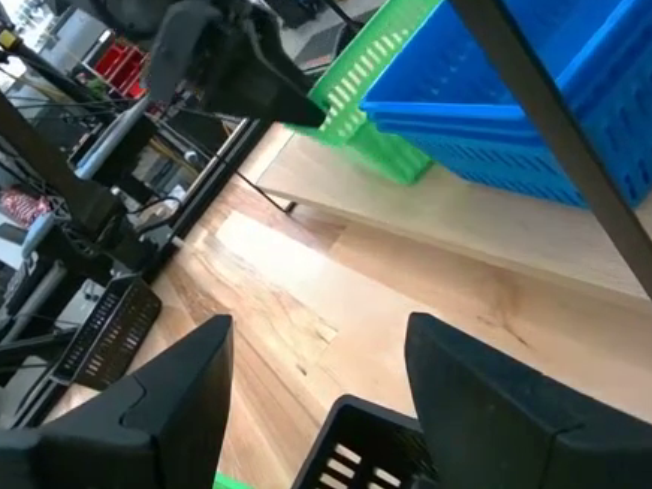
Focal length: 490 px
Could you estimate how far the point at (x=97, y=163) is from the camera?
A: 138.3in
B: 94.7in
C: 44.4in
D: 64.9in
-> C: 44.4in
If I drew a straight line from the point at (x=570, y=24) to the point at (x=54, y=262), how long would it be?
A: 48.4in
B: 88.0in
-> A: 48.4in
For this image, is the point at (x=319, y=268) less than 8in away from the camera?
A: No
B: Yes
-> A: No
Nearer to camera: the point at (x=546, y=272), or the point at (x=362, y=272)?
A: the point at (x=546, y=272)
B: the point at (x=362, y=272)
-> A: the point at (x=546, y=272)
